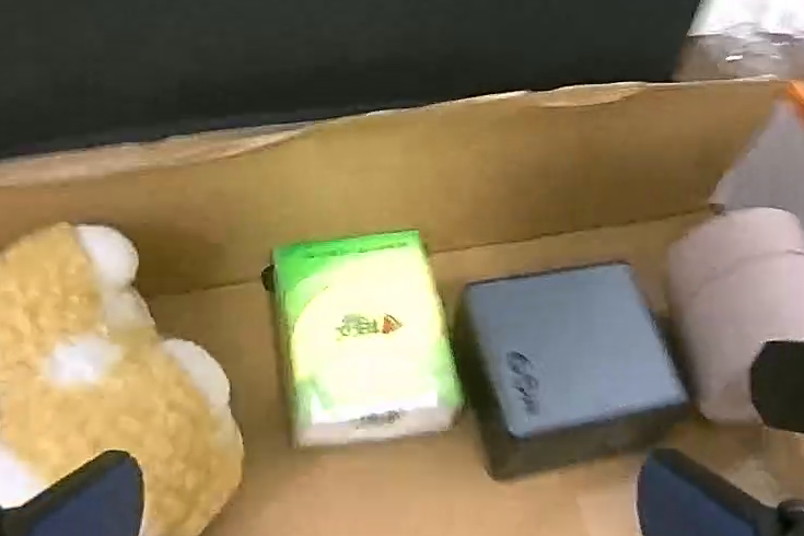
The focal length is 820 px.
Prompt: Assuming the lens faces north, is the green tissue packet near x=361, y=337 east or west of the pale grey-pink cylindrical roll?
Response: west

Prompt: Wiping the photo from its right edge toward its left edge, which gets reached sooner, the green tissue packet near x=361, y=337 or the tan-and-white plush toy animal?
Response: the green tissue packet

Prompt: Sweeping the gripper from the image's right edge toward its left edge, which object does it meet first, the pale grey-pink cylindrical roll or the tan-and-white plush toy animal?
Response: the pale grey-pink cylindrical roll

